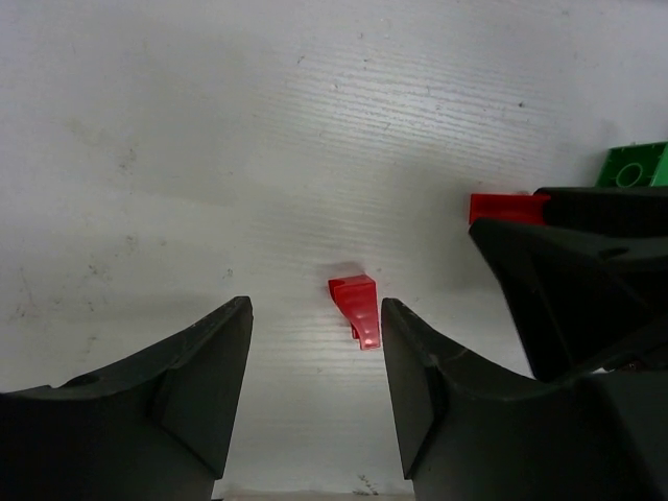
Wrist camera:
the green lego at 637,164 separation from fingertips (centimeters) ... 17.0
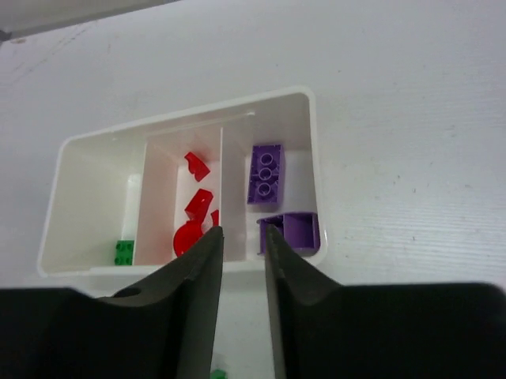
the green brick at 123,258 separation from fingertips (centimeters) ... 25.4
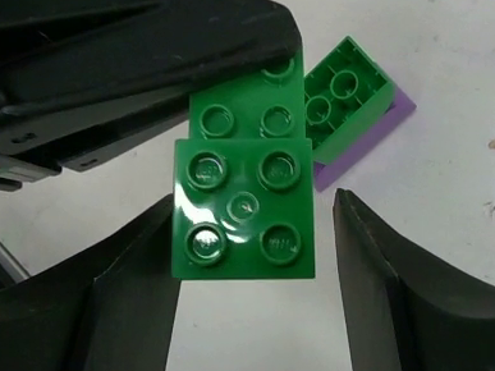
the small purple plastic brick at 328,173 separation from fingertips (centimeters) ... 10.4
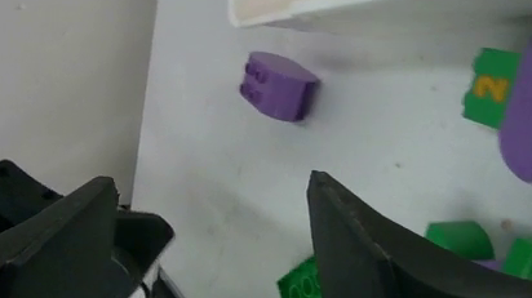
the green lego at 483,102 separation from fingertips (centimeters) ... 13.1
